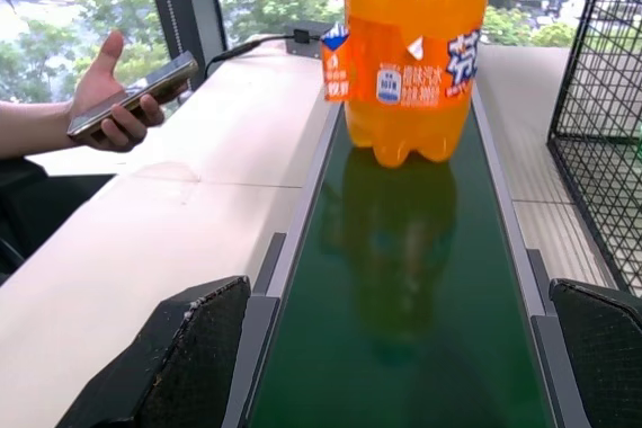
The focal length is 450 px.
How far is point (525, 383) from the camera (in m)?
0.139
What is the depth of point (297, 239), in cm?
19.9
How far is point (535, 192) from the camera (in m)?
0.338
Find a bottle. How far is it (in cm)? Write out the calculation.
Position in the image: (416, 76)
Edges: (324, 76), (473, 76)
Size in pixels = 473 - 324 = 149 px
Actual size ≈ 7.4 cm
Distance = focal length · actual size / size in pixels = 450 · 7.4 / 149 = 22.3 cm
